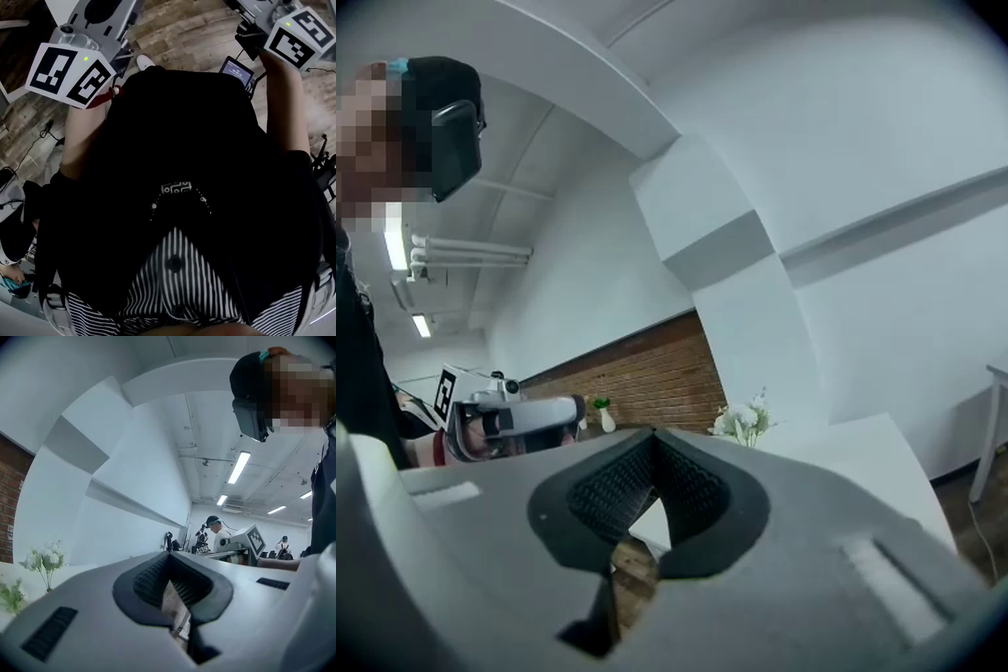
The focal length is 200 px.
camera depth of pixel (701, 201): 0.675 metres.
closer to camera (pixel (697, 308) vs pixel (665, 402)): Pixel (697, 308).
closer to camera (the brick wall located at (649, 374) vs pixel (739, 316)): Pixel (739, 316).
